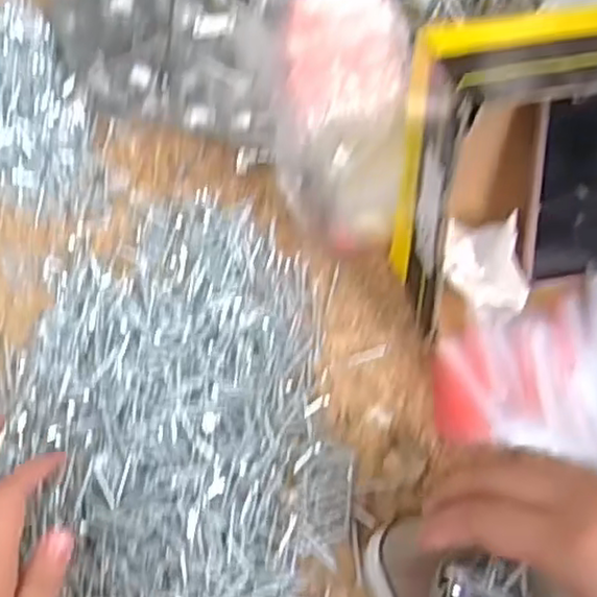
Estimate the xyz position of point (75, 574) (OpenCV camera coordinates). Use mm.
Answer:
(-126, 155, 392)

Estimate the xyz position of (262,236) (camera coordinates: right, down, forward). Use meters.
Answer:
(-0.029, -0.048, 0.553)

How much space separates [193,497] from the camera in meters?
0.41

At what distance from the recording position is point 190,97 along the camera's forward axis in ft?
1.97

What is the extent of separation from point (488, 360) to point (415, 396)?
53 millimetres

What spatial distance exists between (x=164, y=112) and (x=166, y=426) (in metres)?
0.29

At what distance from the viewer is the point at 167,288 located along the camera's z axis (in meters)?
0.50

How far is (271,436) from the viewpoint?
44.8 cm

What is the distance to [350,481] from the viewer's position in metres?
0.44

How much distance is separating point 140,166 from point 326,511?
0.33 metres

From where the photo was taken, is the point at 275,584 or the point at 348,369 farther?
the point at 348,369

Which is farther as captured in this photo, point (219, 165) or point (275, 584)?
point (219, 165)

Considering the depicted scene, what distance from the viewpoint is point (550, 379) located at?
47.2cm

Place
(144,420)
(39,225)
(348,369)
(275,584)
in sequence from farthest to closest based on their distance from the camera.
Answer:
1. (39,225)
2. (348,369)
3. (144,420)
4. (275,584)

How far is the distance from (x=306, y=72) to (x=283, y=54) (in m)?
0.03

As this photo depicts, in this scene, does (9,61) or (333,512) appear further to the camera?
(9,61)

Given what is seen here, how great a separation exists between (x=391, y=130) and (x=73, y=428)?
297 mm

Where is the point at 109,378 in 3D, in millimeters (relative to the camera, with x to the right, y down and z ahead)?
(-125, 52, 458)

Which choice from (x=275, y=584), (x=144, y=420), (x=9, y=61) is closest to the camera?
(x=275, y=584)

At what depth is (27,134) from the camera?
58.2cm

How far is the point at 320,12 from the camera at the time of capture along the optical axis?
0.53 m

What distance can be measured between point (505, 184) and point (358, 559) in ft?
0.92

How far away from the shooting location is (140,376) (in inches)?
18.10
